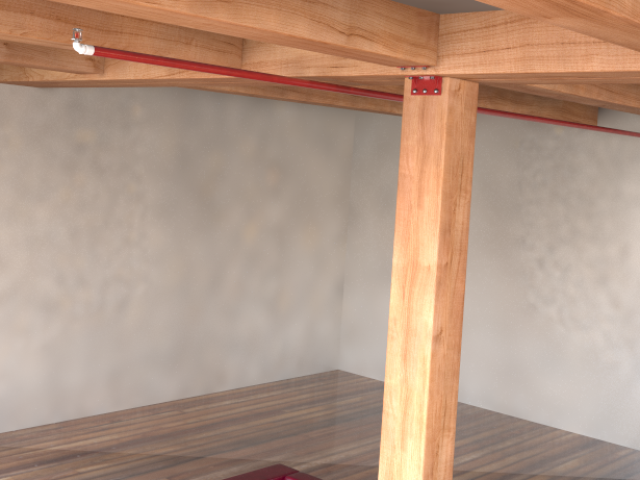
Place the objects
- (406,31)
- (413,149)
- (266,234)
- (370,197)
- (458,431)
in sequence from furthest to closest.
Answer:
(370,197)
(266,234)
(458,431)
(413,149)
(406,31)

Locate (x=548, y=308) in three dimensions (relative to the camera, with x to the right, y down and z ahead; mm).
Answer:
(2394, 711, 9764)

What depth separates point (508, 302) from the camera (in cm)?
1008

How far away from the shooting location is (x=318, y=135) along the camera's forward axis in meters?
11.0

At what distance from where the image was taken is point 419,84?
16.0 ft

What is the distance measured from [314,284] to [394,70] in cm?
654

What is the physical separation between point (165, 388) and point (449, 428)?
16.9 feet

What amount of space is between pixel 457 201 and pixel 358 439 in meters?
4.46

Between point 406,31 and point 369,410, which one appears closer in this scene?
point 406,31

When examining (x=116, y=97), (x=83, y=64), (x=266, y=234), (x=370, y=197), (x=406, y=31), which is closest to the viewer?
(x=406, y=31)

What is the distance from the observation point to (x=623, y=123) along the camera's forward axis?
915 cm

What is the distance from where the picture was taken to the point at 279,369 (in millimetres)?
10927

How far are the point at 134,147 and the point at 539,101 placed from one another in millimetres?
3907

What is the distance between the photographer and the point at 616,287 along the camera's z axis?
30.4 ft

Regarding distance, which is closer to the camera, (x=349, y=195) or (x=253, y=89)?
(x=253, y=89)

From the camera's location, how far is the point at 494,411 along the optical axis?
10.2 m

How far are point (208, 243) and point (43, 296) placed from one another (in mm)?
2005

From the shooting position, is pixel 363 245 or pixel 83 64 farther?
pixel 363 245

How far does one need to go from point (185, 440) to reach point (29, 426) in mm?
1438

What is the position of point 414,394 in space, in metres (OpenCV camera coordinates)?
(0.50, 0.81, 4.97)

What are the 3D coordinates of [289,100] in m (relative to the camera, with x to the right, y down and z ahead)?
(-0.27, -1.27, 8.29)

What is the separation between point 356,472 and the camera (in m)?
7.96

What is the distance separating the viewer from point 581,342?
31.3ft
